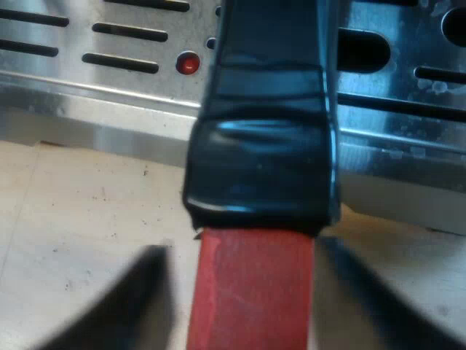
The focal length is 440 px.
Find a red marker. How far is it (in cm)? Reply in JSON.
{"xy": [188, 63], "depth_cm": 19.6}
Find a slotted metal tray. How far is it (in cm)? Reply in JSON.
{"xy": [408, 109], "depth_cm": 17.7}
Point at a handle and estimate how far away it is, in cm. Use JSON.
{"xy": [262, 145], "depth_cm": 8.0}
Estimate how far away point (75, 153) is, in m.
0.254
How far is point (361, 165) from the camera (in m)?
0.178
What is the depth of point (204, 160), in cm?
8.2
